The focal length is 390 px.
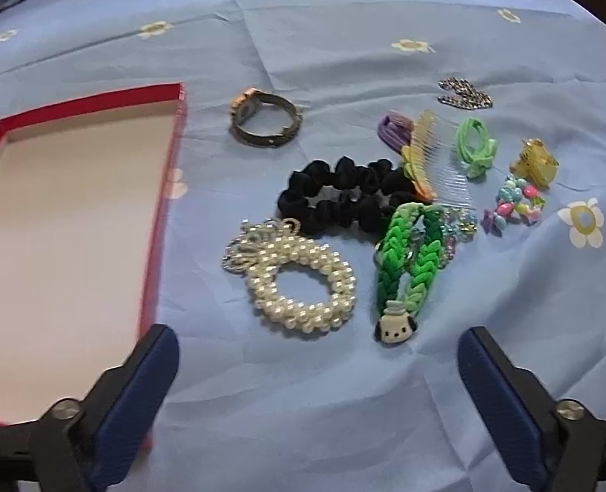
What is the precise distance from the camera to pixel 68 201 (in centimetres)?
25.8

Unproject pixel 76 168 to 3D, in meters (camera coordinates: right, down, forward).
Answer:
(-0.192, -0.063, 0.281)

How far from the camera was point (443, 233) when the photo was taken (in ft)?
0.768

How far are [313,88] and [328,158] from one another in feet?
0.329

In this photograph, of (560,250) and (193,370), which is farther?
(560,250)

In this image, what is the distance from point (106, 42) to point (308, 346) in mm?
465

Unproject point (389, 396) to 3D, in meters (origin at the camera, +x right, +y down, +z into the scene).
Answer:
(0.041, 0.073, 0.174)

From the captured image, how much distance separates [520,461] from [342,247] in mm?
181

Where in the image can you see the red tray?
[162, 165]

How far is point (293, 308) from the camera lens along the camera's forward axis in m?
0.201

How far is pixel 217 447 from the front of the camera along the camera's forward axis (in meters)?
0.163

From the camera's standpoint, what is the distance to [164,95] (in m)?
0.314

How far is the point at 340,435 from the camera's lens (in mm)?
165

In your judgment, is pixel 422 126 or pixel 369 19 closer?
pixel 422 126

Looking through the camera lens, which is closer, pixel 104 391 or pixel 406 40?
pixel 104 391

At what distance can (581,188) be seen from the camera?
27.1cm

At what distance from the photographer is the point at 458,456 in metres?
0.155

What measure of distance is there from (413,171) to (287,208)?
0.321 feet
